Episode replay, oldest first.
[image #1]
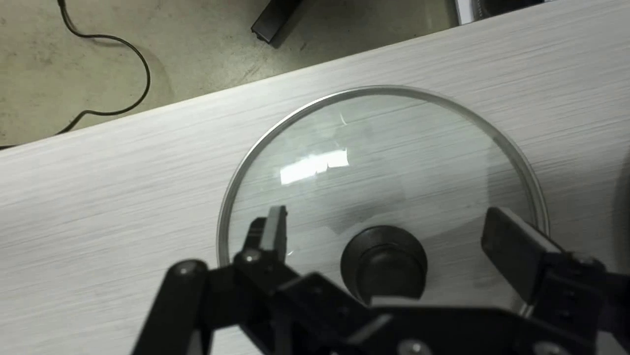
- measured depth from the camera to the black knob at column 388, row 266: 8.9 inches
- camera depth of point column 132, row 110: 46.4 inches
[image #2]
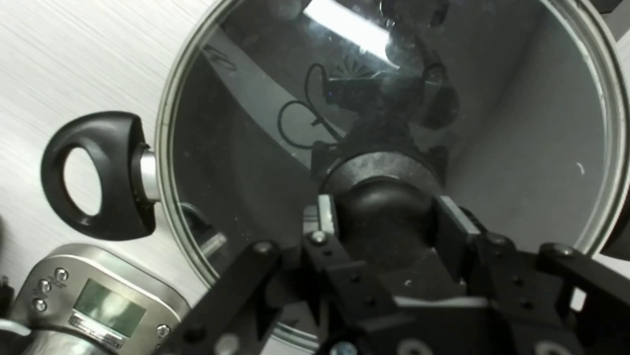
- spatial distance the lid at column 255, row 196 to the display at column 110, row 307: 9.4 inches
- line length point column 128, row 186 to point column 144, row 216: 0.9 inches
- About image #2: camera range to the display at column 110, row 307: 13.7 inches
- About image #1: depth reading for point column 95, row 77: 46.2 inches
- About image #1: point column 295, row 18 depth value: 42.7 inches
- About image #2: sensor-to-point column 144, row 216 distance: 8.9 inches
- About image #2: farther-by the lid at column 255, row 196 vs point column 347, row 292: 4.8 inches
